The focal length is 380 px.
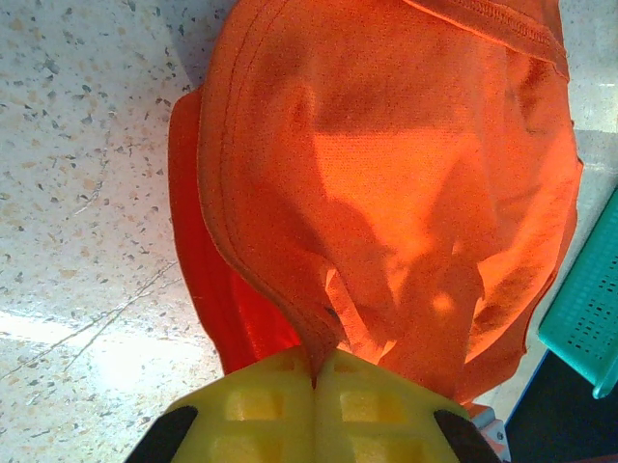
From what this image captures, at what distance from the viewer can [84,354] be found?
0.154 metres

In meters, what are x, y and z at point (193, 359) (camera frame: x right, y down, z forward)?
(-0.059, 0.066, 0.191)

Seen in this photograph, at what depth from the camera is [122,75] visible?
0.128 meters

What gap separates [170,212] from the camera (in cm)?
15.6

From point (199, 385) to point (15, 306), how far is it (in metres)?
0.099

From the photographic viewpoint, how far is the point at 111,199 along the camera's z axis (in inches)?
5.50

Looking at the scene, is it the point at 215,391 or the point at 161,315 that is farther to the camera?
the point at 161,315

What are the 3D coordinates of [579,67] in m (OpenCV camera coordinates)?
(0.259, -0.157, 0.355)

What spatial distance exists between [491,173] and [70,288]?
24.5 cm

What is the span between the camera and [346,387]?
70mm

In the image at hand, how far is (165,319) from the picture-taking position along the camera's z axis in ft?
0.566

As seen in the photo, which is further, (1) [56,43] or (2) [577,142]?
(2) [577,142]

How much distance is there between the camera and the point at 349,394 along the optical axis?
6.9 centimetres

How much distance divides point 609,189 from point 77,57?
716mm

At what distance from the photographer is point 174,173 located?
0.145 m

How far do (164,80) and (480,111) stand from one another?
181 millimetres

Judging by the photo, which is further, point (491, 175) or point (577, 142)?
point (577, 142)
